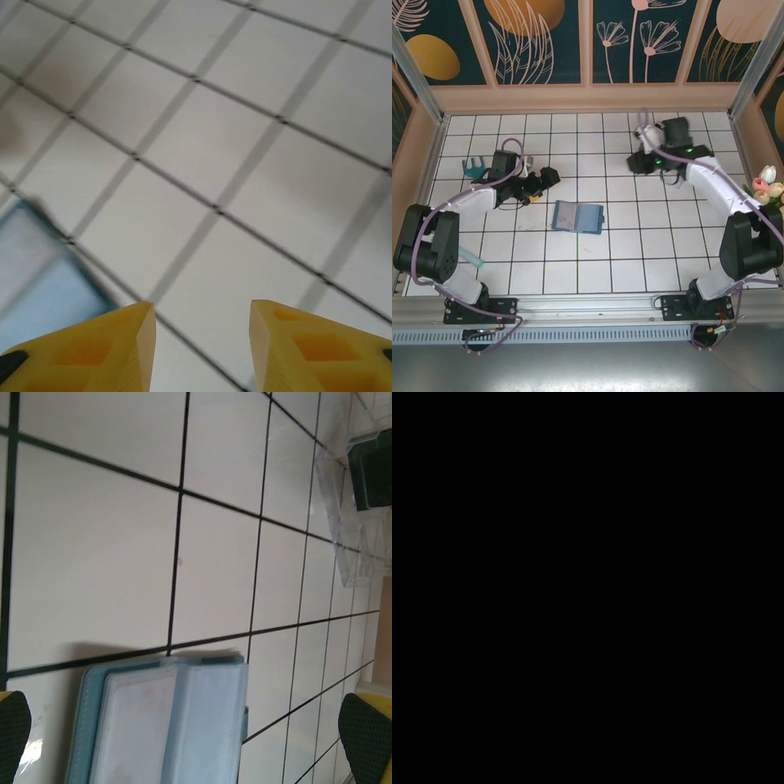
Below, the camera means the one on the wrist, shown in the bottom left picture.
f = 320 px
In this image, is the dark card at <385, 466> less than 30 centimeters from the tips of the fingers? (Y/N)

N

